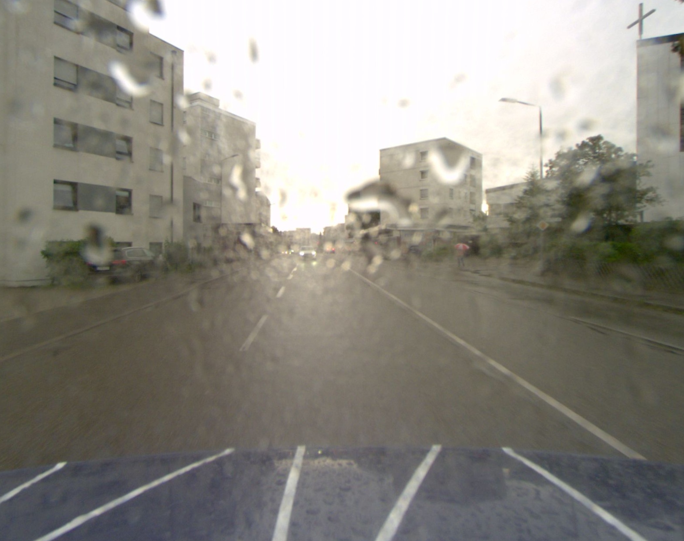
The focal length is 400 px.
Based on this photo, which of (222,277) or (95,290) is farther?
(222,277)

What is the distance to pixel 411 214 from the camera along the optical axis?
6086 centimetres

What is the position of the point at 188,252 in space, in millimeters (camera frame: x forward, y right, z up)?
(21563, -8650, 1010)

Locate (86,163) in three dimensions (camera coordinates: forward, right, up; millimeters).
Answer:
(18018, -12468, 5149)

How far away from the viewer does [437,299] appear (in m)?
12.0

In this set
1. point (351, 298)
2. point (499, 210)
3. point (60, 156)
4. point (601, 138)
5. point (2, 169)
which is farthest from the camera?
point (499, 210)

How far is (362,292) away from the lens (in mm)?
12977

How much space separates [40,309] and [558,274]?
797 inches

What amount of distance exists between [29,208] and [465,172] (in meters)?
57.5

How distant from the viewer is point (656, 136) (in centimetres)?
3366

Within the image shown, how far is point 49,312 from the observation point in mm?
9444

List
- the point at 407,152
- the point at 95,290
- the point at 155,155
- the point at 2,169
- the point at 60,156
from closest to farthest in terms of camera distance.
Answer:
1. the point at 95,290
2. the point at 2,169
3. the point at 60,156
4. the point at 155,155
5. the point at 407,152

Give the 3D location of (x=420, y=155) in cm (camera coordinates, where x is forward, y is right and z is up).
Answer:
(5937, 1112, 1694)

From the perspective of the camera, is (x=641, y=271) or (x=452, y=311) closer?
(x=452, y=311)

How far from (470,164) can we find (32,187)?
59811 mm

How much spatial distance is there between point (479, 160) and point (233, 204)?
4074cm

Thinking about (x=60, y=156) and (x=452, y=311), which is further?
(x=60, y=156)

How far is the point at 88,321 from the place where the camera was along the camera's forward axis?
8.51 metres

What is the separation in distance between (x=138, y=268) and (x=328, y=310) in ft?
32.6

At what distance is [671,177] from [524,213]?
10.6 meters

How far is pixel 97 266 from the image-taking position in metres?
14.3

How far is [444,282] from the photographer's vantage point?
17.5 meters

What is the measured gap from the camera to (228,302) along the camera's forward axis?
11.5 metres
